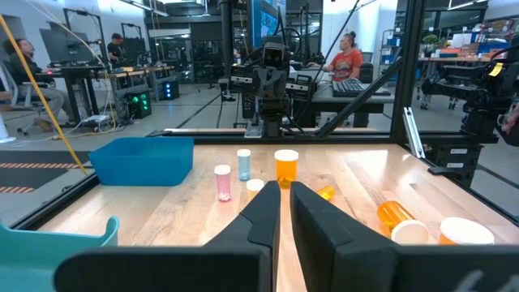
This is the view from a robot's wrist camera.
Which direction in the picture, right or left, would the white cap at [460, 229] travel if it were pushed directly away from the gripper? Answer in JSON. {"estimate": "right"}
In image pixels, stepping by dx = x of the small pinkish bottle at [222, 169] minus x of the white cap at [460, 229] moves you which way, right or left? Answer in JSON. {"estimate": "left"}
Using the usual image convention with the origin at the top-left corner, which has a greater row index: the small pinkish bottle at [222, 169] or the white cap at [460, 229]? Answer in JSON. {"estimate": "the white cap"}
